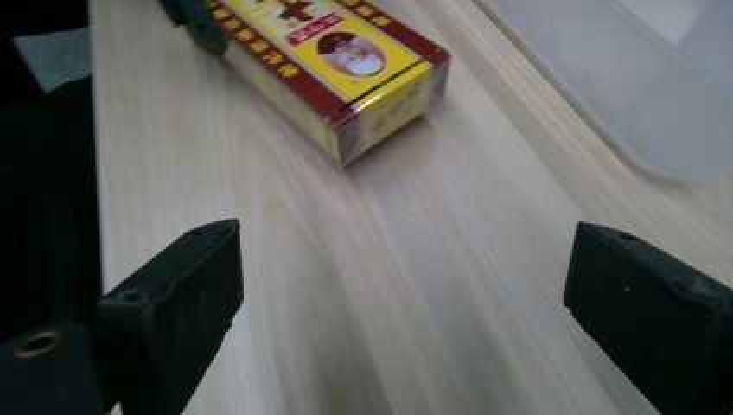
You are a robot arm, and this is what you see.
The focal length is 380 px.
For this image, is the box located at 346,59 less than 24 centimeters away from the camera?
Yes
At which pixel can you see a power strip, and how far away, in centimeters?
The camera can't see the power strip from here.
